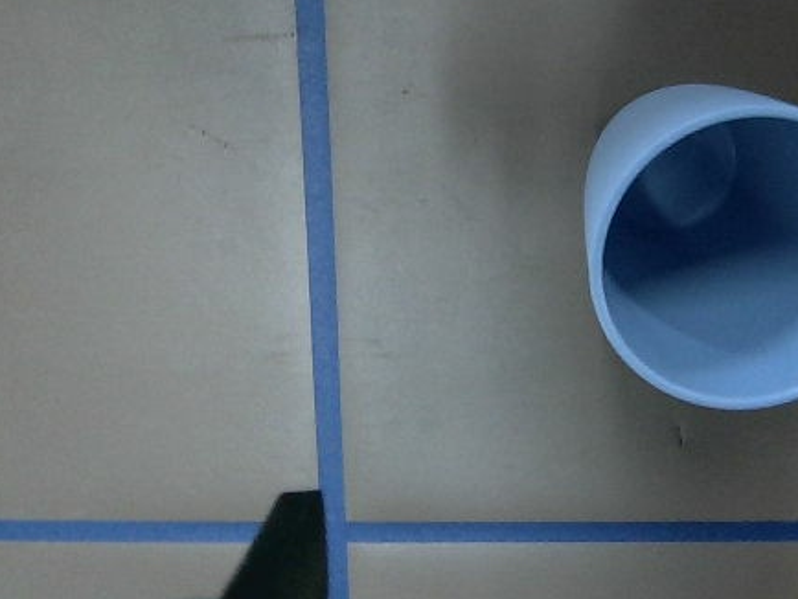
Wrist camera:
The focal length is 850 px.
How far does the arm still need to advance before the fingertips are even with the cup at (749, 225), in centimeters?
around 13.8 centimeters
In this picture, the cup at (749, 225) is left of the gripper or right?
right
